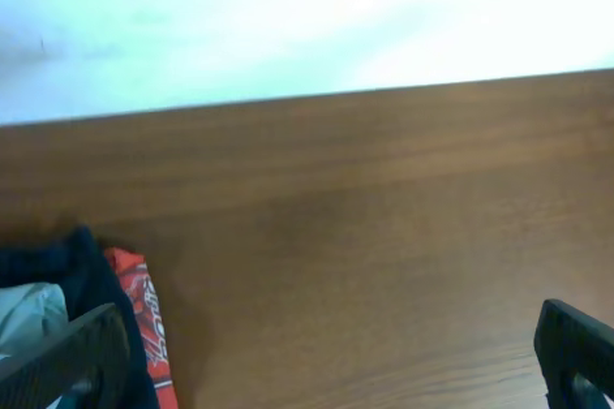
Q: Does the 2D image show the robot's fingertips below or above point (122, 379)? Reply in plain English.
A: In the 2D image, the robot's fingertips are above point (122, 379).
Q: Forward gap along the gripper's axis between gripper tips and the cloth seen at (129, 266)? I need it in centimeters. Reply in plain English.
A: Depth-wise, along the approach, the cloth seen at (129, 266) lies in front of the fingers by 29.3 centimeters.
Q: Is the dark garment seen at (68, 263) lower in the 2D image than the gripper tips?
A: No.
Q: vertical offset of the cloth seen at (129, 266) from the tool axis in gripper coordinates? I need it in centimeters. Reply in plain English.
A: The up/down offset of the cloth seen at (129, 266) from the tool axis, in the gripper's own frame, is 21.6 centimeters down.
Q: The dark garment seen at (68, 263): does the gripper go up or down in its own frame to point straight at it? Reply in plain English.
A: To aim directly at the dark garment seen at (68, 263), the end effector must shift, in its own frame, down.
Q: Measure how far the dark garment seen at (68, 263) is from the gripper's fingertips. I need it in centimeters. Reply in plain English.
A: The gap between the jaw tips and the dark garment seen at (68, 263) is about 43.2 centimeters.
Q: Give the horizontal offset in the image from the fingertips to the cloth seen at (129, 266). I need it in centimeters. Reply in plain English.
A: Relative to the jaws, the side-to-side position of the cloth seen at (129, 266) is 22.1 centimeters to the left.
